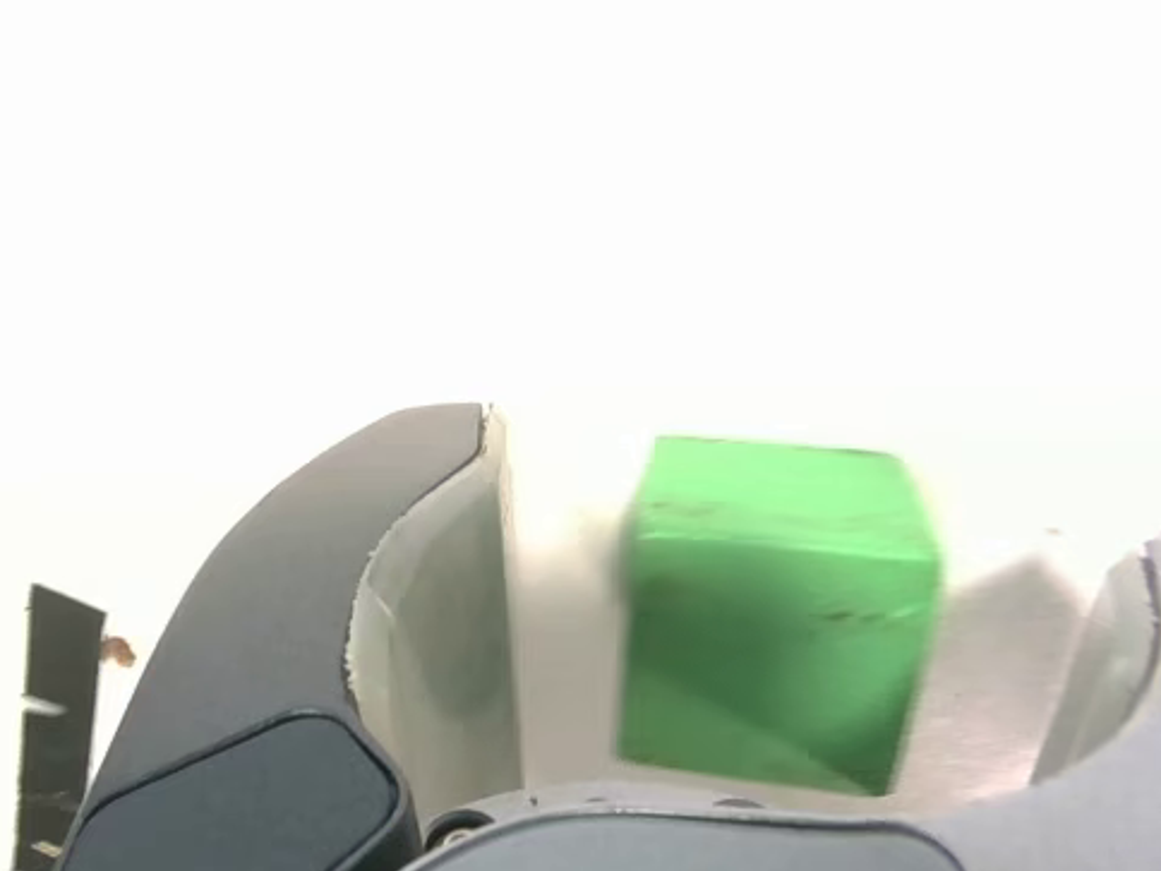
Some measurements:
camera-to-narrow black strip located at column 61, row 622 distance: 21.1 cm.
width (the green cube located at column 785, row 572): 4.0 cm.
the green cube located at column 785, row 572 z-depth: 12.4 cm.
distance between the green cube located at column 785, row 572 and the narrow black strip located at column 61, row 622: 16.3 cm.
